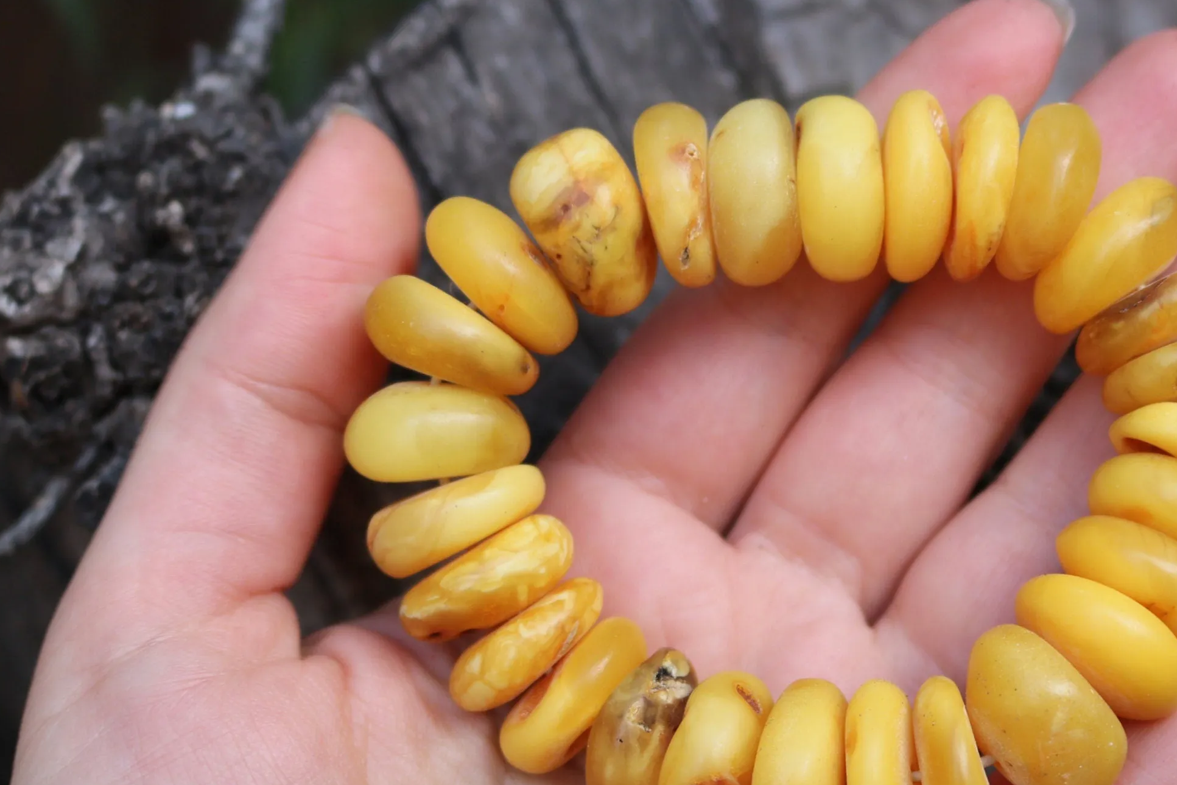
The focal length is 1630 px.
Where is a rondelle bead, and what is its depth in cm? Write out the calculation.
Pixel: (432, 432)
Edges: (344, 436), (527, 429)
Apparent size = √((527 - 344)² + (436 - 429)²) = 183 px
Physical size ≈ 2.0 cm
Depth = focal length · physical size / apparent size = 1630 · 2.0 / 183 = 17.8 cm
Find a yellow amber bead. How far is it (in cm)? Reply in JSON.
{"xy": [801, 783], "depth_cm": 17.0}
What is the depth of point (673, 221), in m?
0.18
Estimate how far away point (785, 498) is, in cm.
20.1
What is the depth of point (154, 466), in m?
0.17
